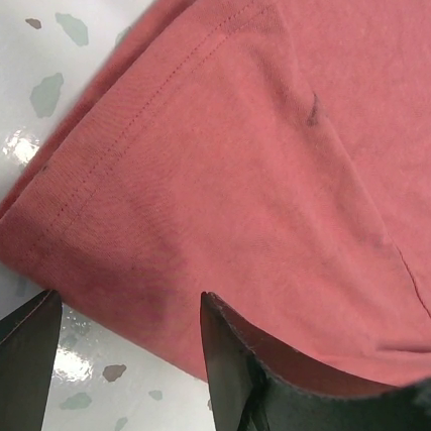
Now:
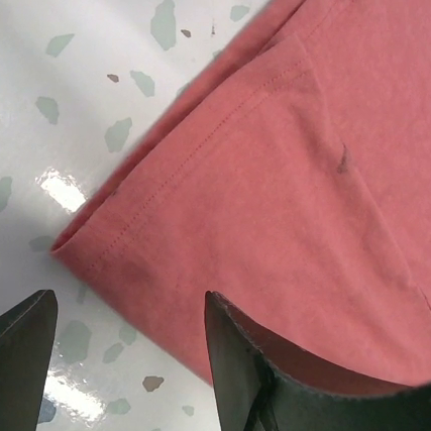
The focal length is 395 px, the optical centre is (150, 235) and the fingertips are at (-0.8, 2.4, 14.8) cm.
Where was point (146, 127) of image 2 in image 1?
[81, 84]
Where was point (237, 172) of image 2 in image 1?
[194, 132]
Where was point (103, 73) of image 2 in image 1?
[20, 17]
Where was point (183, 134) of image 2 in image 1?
[125, 91]
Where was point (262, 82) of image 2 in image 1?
[218, 21]
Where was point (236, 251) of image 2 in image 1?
[198, 223]
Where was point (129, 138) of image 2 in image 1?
[61, 99]
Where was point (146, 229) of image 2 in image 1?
[88, 207]
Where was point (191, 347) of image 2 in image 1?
[154, 331]
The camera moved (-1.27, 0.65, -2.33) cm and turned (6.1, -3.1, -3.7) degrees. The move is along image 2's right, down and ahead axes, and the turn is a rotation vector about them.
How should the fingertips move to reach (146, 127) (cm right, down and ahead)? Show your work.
Same point in image 1: (81, 84)
Lens distortion: small
Without the rotation = (81, 84) rotated by (-6.1, 3.1, 3.7) degrees = (113, 128)
Shift in x = 113 - 146 = -33 px
Pixels from centre = 113 - 150 = -37 px
Depth = (focal length * move right - pixels from centre * move ahead) / shift = (395 * (-1.27) - (-37) * (-2.33)) / (-33) = (-501.65 - 86.21) / (-33) = -587.86 / (-33) = 17.8 cm
Right of the camera = (x - centre x) * depth / focal length = (146 - 150) * 17.8 / 395 = -0.2 cm
Down from the camera = (y - centre y) * depth / focal length = (127 - 235) * 17.8 / 395 = -4.9 cm
From the fingertips = (right, down, depth) - fingertips = (-0.2, -4.9, 17.8) - (-0.8, 2.4, 14.8) = (0.6, -7.3, 3.0) cm
Is that point where the fingertips would close? no
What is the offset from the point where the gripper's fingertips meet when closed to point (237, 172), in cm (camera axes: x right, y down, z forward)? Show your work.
Same point in image 1: (194, 132)
Lens distortion: small
Without the rotation = (194, 132) rotated by (-6.1, 3.1, 3.7) degrees = (220, 179)
Shift in x = 220 - 237 = -17 px
Pixels from centre = 220 - 150 = 70 px
Depth = (focal length * move right - pixels from centre * move ahead) / shift = (395 * (-1.27) - 70 * (-2.33)) / (-17) = (-501.65 - (-163.1)) / (-17) = -338.55 / (-17) = 19.9 cm
Right of the camera = (x - centre x) * depth / focal length = (237 - 150) * 19.9 / 395 = 4.4 cm
Down from the camera = (y - centre y) * depth / focal length = (172 - 235) * 19.9 / 395 = -3.2 cm
From the fingertips = (right, down, depth) - fingertips = (4.4, -3.2, 19.9) - (-0.8, 2.4, 14.8) = (5.2, -5.6, 5.1) cm
Is that point where the fingertips would close? no
